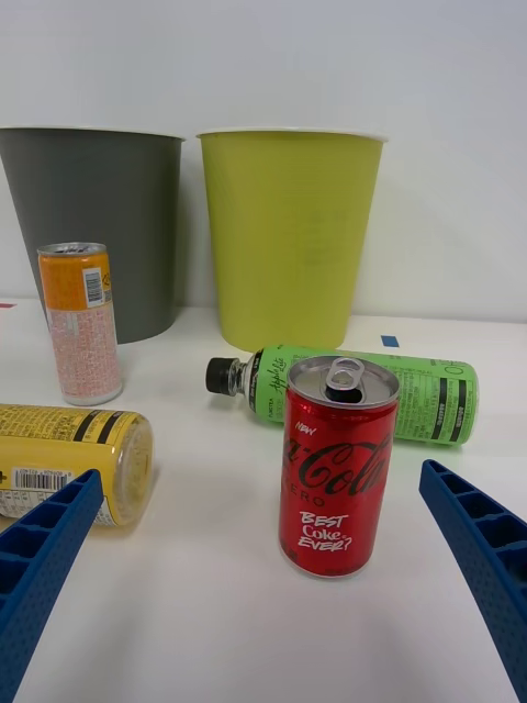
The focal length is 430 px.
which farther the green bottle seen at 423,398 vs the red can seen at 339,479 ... The green bottle
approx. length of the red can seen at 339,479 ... 4.4 in
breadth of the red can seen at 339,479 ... 2.0 in
